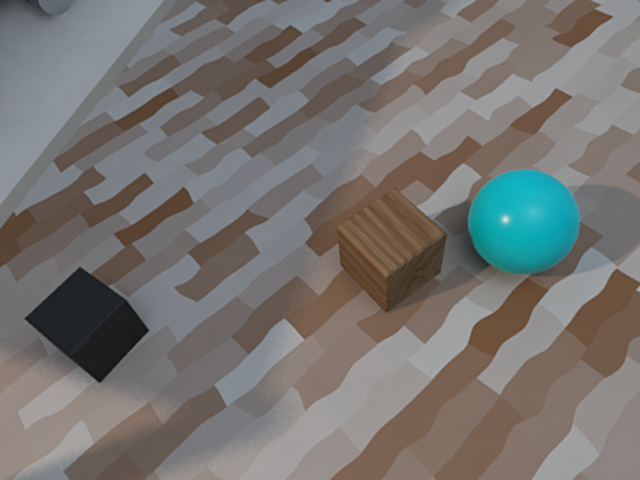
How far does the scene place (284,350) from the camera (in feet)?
0.822

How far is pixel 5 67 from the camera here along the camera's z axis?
37.3 centimetres

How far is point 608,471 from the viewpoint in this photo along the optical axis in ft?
0.693

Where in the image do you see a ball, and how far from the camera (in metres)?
(523, 221), 0.229 metres

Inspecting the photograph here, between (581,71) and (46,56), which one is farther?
(46,56)

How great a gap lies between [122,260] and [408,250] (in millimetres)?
146

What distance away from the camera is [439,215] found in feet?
0.936

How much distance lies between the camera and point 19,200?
0.315m

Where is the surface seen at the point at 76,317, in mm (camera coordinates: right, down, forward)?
(-100, 32, 234)

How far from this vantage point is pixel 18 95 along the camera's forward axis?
0.355 m

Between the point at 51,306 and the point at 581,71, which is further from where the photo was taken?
the point at 581,71

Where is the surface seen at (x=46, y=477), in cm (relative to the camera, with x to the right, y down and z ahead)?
(-11.0, 9.5, 22.8)

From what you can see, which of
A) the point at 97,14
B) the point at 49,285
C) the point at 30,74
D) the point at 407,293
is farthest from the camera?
the point at 97,14

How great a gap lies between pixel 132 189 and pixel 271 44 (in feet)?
0.459

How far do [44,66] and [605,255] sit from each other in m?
0.351

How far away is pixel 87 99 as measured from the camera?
34.9cm

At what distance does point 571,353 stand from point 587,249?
0.181 feet

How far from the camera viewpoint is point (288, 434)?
22.9 cm
